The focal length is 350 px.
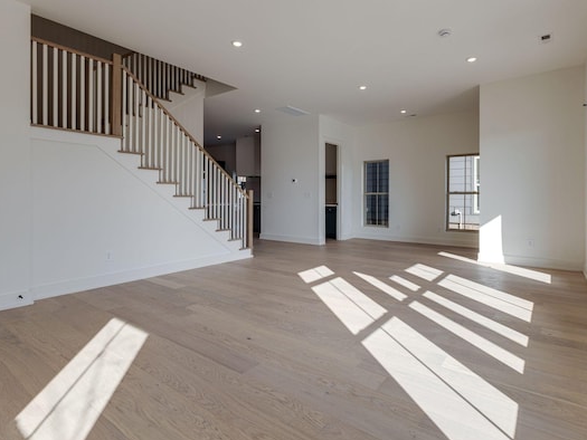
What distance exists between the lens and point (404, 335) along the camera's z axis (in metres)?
2.71

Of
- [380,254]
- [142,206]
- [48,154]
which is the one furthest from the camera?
[380,254]

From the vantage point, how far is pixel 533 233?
17.9ft

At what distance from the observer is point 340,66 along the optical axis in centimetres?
508

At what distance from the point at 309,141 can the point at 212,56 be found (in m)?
3.63

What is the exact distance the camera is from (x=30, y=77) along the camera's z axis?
141 inches

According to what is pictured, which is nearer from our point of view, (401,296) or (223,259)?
(401,296)

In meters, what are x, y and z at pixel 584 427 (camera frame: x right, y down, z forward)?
(1.33, 0.95, 1.62)

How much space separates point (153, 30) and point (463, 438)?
461 cm

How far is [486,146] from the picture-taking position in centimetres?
578

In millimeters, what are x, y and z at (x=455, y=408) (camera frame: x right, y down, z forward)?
(807, 939, 1761)

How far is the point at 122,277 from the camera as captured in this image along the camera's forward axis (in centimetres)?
440

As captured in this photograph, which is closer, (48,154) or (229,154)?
(48,154)

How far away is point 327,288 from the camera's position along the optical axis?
4.14 metres

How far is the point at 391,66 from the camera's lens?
505 cm

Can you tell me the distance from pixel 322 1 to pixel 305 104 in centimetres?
367

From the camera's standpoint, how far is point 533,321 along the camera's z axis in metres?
3.02

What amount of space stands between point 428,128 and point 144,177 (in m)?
6.31

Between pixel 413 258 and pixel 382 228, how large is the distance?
2760mm

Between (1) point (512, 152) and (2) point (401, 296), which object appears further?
(1) point (512, 152)

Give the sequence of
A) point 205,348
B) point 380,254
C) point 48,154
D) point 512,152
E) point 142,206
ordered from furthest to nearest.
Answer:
point 380,254 > point 512,152 > point 142,206 > point 48,154 > point 205,348

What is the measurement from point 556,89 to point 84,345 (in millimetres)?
6671

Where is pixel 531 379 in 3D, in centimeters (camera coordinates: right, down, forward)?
(138, 92, 205)
